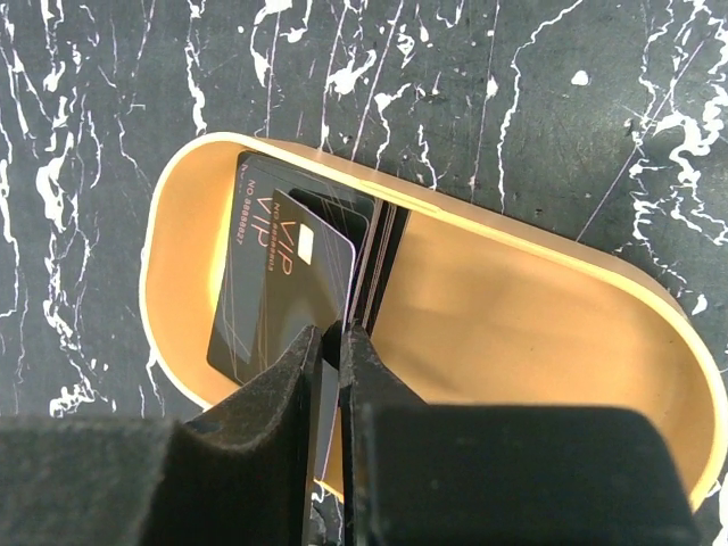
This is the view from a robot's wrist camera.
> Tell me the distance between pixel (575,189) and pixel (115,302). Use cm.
Straight line: 24.1 cm.
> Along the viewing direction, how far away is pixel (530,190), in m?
0.161 m or so.
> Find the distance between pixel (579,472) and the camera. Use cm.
3.1 cm or so.
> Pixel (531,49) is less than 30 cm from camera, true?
yes
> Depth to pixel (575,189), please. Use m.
Approximately 0.155 m.
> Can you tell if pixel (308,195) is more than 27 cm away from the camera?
no
